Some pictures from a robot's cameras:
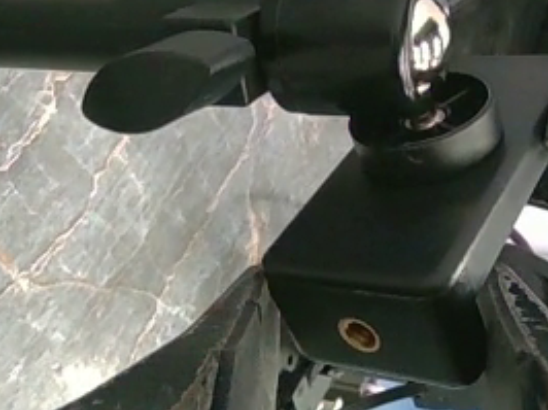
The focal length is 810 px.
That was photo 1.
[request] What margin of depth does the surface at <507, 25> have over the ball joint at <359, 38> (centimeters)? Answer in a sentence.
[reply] Depth-wise, the surface at <507, 25> exceeds the ball joint at <359, 38> by 8.0 centimetres.
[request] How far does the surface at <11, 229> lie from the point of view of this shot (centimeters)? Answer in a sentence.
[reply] The surface at <11, 229> has a depth from the camera of 29.2 centimetres.
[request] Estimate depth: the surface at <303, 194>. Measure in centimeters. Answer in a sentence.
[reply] By my estimate, the surface at <303, 194> is 47.5 centimetres from the camera.
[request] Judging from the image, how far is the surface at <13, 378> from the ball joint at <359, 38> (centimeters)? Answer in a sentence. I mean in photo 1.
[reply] The Euclidean distance from the surface at <13, 378> to the ball joint at <359, 38> measures 22.0 centimetres.
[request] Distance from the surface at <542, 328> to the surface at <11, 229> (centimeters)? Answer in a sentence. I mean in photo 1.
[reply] The distance of the surface at <11, 229> from the surface at <542, 328> is about 22.5 centimetres.
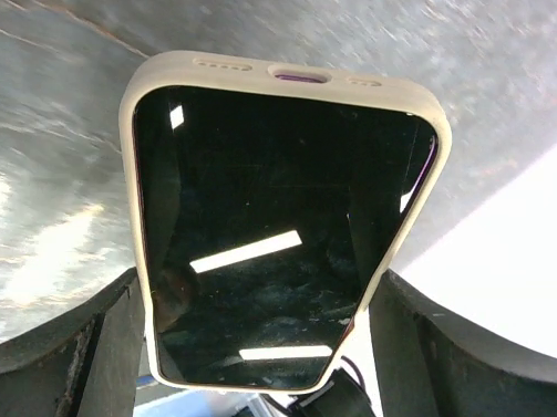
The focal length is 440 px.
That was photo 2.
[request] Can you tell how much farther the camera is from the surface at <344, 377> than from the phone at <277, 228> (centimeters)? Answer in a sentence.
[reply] The additional distance from the camera to the surface at <344, 377>, beyond the phone at <277, 228>, is 38.7 centimetres.
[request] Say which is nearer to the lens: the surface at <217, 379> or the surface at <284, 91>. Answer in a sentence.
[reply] Out of the surface at <217, 379> and the surface at <284, 91>, closest to the camera is the surface at <284, 91>.
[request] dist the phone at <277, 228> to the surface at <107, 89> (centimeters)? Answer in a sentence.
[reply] The phone at <277, 228> and the surface at <107, 89> sit about 6.4 centimetres from each other.
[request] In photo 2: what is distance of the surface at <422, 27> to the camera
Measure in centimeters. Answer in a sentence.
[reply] From where the picture was taken, the surface at <422, 27> is about 19.9 centimetres away.
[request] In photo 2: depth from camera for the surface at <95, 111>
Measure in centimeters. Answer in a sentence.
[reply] The surface at <95, 111> lies at roughly 12.8 centimetres from the camera.
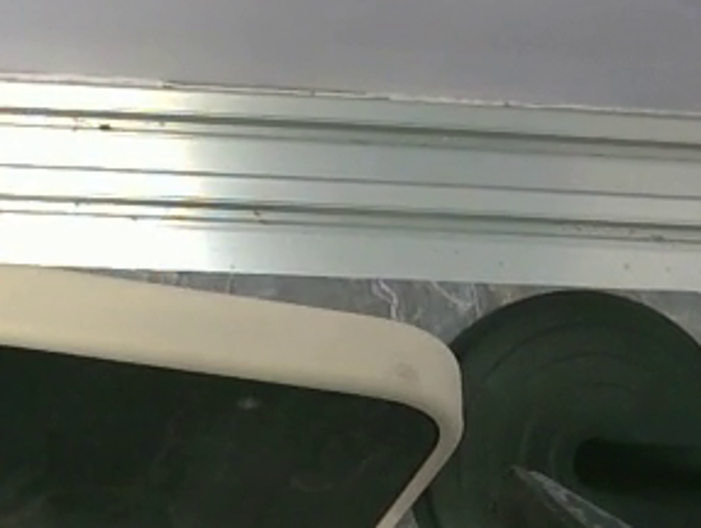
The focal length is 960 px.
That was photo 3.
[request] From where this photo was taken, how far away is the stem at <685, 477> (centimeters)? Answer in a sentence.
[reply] The stem at <685, 477> is at a depth of 24.6 centimetres.
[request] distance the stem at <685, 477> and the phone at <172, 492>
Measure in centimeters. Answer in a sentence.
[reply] A straight line from the stem at <685, 477> to the phone at <172, 492> would be 14.8 centimetres long.
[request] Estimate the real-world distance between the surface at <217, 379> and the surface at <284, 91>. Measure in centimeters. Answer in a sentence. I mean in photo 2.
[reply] The distance from the surface at <217, 379> to the surface at <284, 91> is 13.8 centimetres.
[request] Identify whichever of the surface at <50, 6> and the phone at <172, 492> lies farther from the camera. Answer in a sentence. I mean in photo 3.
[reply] Depth comparison of the surface at <50, 6> and the phone at <172, 492>: the farther is the surface at <50, 6>.
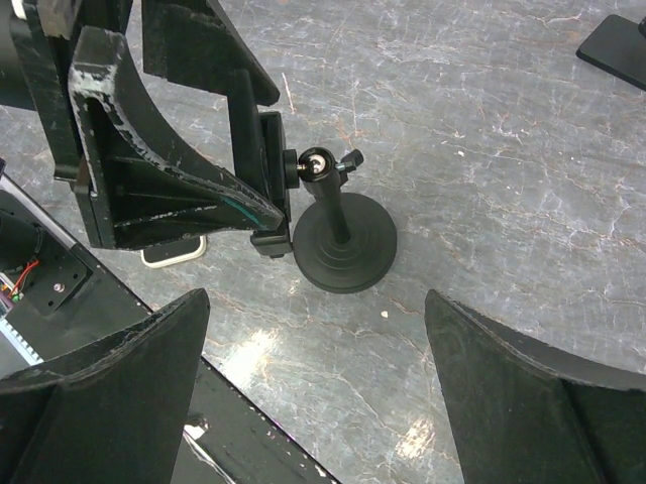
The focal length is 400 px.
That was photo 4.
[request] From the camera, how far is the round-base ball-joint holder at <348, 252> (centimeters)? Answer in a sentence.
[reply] The round-base ball-joint holder at <348, 252> is at a depth of 41.1 centimetres.
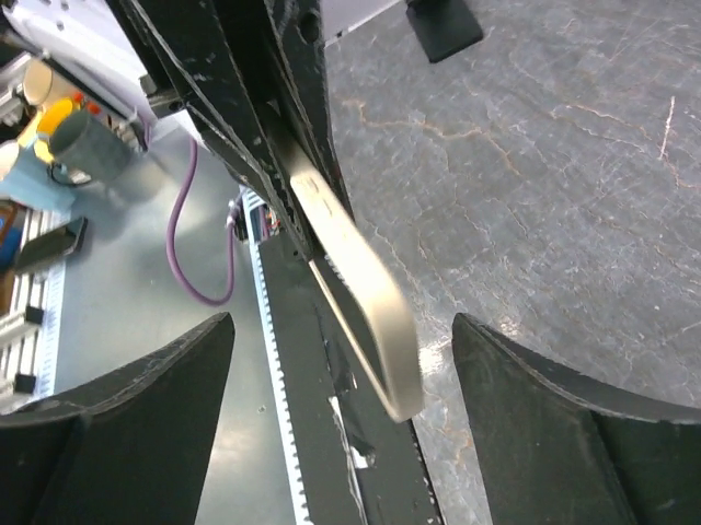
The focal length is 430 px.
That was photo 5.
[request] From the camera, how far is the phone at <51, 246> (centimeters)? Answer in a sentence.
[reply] The phone at <51, 246> lies at roughly 69.4 centimetres from the camera.
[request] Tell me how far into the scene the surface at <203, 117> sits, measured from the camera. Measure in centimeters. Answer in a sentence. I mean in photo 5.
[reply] The camera is separated from the surface at <203, 117> by 17.2 centimetres.
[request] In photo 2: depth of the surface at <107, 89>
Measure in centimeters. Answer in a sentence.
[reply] The surface at <107, 89> is at a depth of 12.4 centimetres.
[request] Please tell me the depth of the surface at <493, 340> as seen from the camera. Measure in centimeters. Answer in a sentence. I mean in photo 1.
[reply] The range from the camera to the surface at <493, 340> is 11.1 centimetres.
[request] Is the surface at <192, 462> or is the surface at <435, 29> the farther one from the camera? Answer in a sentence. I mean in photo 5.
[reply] From the camera's viewpoint, the farther of the surface at <192, 462> and the surface at <435, 29> is the surface at <435, 29>.
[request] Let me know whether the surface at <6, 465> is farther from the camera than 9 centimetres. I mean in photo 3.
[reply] Yes.
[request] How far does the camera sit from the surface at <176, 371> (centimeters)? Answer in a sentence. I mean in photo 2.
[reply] The z-distance from the camera to the surface at <176, 371> is 17.5 centimetres.
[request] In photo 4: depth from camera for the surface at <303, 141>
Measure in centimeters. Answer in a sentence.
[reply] Seen from the camera, the surface at <303, 141> lies at a depth of 48.3 centimetres.
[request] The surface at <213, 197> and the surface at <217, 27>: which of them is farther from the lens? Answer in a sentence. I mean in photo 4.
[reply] For the surface at <213, 197> versus the surface at <217, 27>, the deeper object is the surface at <217, 27>.
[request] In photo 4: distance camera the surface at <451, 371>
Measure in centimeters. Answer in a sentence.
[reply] The z-distance from the camera to the surface at <451, 371> is 11.9 centimetres.
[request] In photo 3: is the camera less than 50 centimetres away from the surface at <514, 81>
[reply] Yes.
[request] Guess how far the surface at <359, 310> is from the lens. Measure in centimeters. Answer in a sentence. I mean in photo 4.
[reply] The image puts the surface at <359, 310> at a depth of 40.6 centimetres.
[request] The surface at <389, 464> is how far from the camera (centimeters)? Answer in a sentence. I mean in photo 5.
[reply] Looking through the camera, the surface at <389, 464> is about 37.0 centimetres away.
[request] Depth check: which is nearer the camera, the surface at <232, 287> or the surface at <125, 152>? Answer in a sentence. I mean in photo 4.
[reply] Between the surface at <232, 287> and the surface at <125, 152>, the one closer to the camera is the surface at <125, 152>.
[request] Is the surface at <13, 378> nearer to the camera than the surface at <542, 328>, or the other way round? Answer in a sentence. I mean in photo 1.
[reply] For the surface at <542, 328> versus the surface at <13, 378>, closer to the camera is the surface at <542, 328>.
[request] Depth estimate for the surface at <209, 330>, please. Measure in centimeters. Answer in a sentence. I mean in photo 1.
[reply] The surface at <209, 330> is at a depth of 11.1 centimetres.
